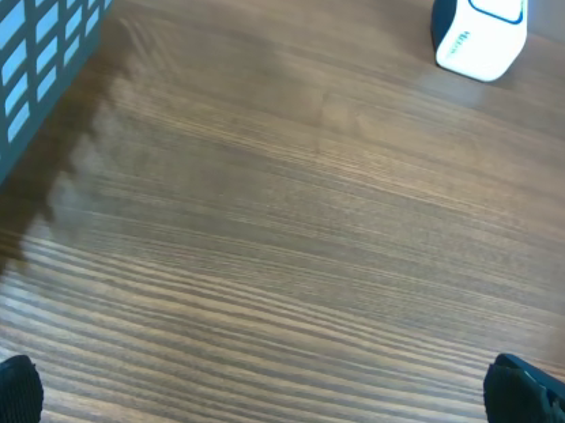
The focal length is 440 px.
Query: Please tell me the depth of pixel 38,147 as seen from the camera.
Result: ~306 millimetres
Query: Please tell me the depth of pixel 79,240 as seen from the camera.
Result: ~280 millimetres
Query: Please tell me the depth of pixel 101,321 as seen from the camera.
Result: ~257 millimetres
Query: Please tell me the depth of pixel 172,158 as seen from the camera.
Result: ~338 millimetres
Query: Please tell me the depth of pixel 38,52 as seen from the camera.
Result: ~247 millimetres
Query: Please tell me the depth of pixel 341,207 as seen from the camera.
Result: ~362 millimetres
